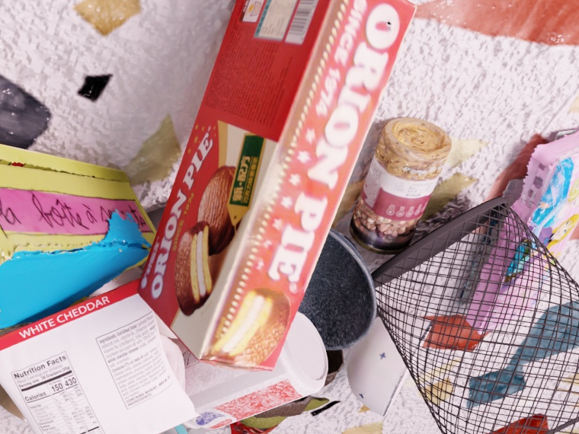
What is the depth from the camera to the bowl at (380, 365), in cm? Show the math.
Edges: (378, 316), (382, 415)
Real size parallel to the image plane ≈ 10.5 cm
Apparent size = sqrt((382 - 378)^2 + (415 - 316)^2) = 99 px
Focal length ≈ 700 px
Depth = focal length * real size / apparent size = 700 * 10.5 / 99 = 74.2 cm
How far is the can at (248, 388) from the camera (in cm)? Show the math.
Edges: (187, 395), (324, 346)
Real size parallel to the image plane ≈ 13.0 cm
Apparent size = sqrt((324 - 187)^2 + (395 - 346)^2) = 145 px
Depth = focal length * real size / apparent size = 700 * 13.0 / 145 = 62.8 cm
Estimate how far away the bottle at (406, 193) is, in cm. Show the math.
Edges: (423, 119), (376, 252)
Real size parallel to the image plane ≈ 11.8 cm
Apparent size = sqrt((423 - 376)^2 + (252 - 119)^2) = 141 px
Depth = focal length * real size / apparent size = 700 * 11.8 / 141 = 58.6 cm
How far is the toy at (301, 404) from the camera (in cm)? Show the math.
Edges: (240, 432), (342, 351)
Real size parallel to the image plane ≈ 13.6 cm
Apparent size = sqrt((342 - 240)^2 + (432 - 351)^2) = 130 px
Depth = focal length * real size / apparent size = 700 * 13.6 / 130 = 73.2 cm
